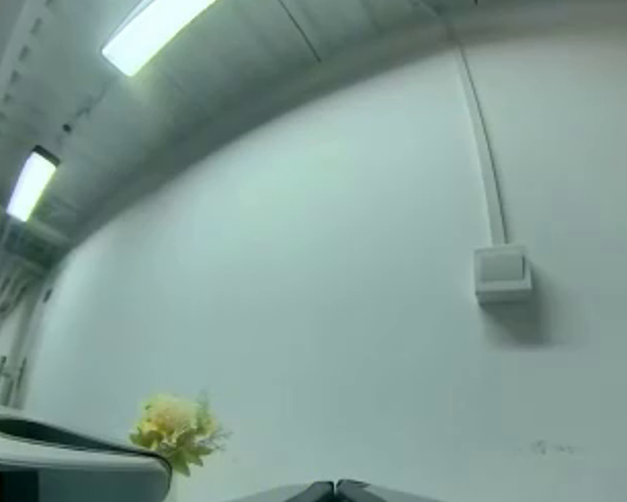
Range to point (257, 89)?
The z-distance from the camera to point (257, 89) is 1.74 m.
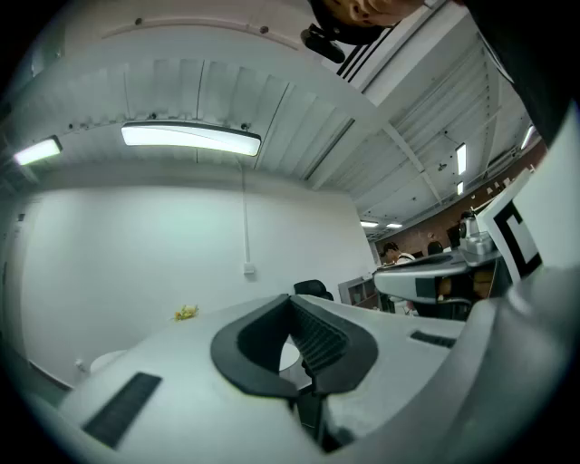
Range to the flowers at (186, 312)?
The z-distance from the camera to the flowers at (186, 312) is 0.68 m.
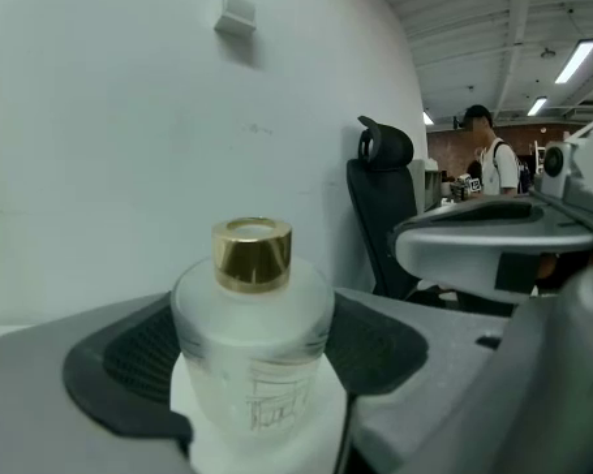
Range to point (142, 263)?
The z-distance from the camera to point (142, 263) is 0.26 m.
